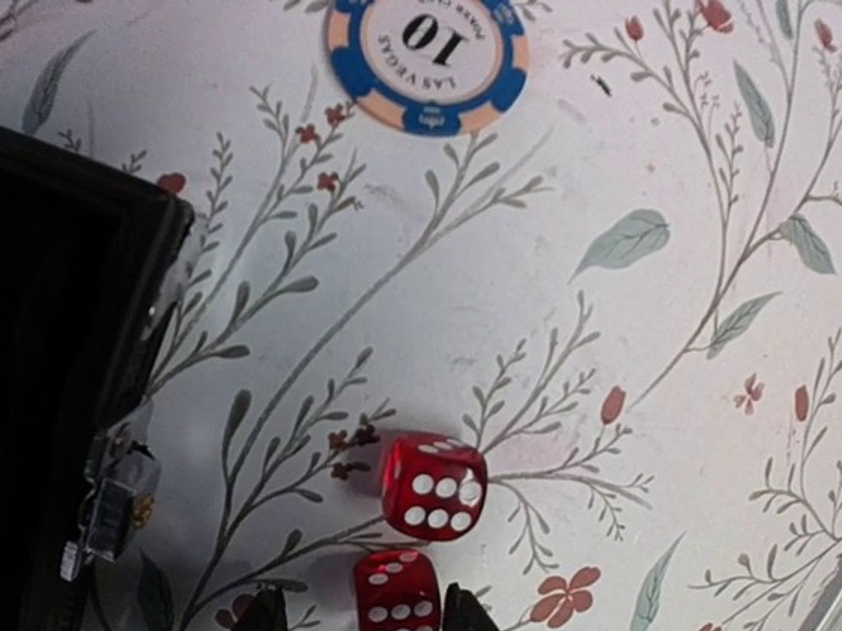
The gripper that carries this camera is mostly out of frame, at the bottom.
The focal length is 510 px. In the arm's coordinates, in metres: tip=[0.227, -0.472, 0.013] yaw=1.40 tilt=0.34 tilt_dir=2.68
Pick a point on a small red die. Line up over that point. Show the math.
Small red die: pixel (396, 585)
Where the gripper would land: (365, 611)
Gap right in the image ≈ 0.006 m
Gap up in the image ≈ 0.008 m
Image right, in the arm's axes = (cos(yaw), sin(yaw)) = (cos(1.40), sin(1.40)) = (0.170, 0.985)
Image up, in the arm's axes = (-sin(yaw), cos(yaw)) = (-0.985, 0.170)
Move = gap right * image right + gap up * image up = 0.006 * (0.170, 0.985) + 0.008 * (-0.985, 0.170) = (-0.007, 0.007) m
Goal = tip + move = (0.227, -0.472) + (-0.007, 0.007) = (0.220, -0.465) m
Length of the move = sqrt((-0.007)^2 + 0.007^2) = 0.010 m
Lined up before the move (within 0.02 m)? 0.010 < 0.02, so yes
